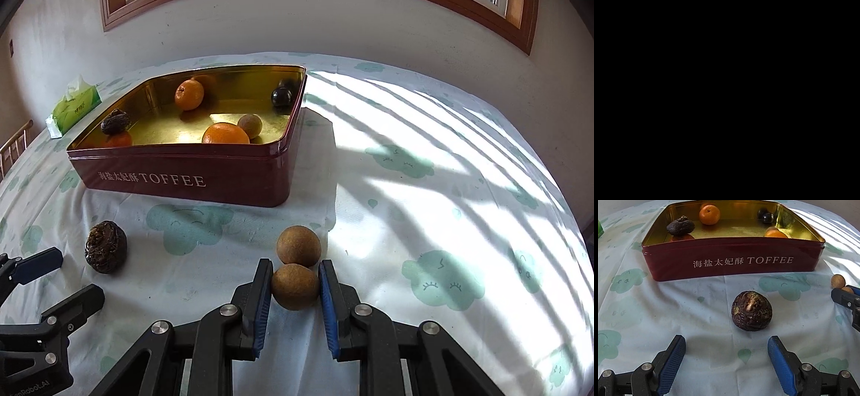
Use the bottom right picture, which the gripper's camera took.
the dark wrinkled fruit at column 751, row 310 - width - 3.7 cm.
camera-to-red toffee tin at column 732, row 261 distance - 16.1 cm.
